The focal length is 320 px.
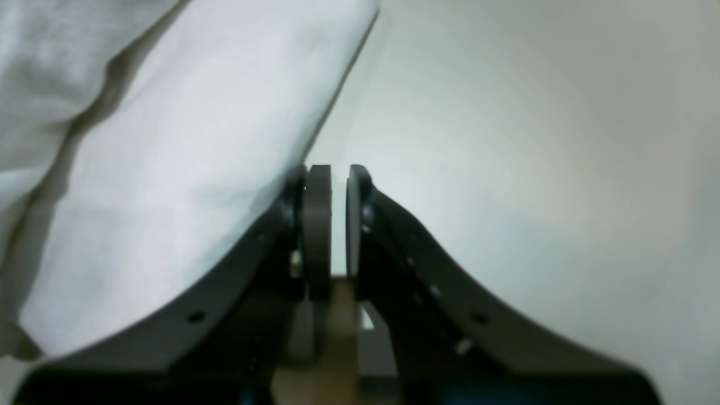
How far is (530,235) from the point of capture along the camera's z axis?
114 mm

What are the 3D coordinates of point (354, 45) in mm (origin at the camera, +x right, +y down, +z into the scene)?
(-2, -62, 125)

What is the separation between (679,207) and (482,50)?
0.305ft

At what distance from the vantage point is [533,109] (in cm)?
12.1

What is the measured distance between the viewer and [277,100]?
11.9cm

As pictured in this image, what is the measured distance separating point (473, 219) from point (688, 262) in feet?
0.26

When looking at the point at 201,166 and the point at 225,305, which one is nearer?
the point at 225,305

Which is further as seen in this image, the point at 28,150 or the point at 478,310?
the point at 28,150

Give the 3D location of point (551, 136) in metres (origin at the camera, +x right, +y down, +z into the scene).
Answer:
(0.072, -0.025, 0.120)

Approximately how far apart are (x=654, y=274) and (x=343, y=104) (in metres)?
0.13

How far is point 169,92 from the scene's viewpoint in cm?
12.0

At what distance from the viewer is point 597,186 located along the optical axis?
117mm

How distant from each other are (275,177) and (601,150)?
122 millimetres

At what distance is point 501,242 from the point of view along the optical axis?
0.371 feet

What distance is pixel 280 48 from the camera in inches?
4.81

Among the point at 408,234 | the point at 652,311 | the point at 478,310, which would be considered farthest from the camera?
the point at 652,311

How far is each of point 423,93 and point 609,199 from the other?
78 millimetres

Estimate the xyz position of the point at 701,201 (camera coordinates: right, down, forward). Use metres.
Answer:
(0.127, 0.000, 0.118)

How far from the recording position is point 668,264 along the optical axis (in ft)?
0.37

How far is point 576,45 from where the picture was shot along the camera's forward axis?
0.415ft

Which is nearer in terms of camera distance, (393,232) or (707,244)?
(393,232)

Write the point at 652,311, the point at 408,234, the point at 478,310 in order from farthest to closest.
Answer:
the point at 652,311 > the point at 408,234 > the point at 478,310

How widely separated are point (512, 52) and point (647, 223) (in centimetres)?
8.0
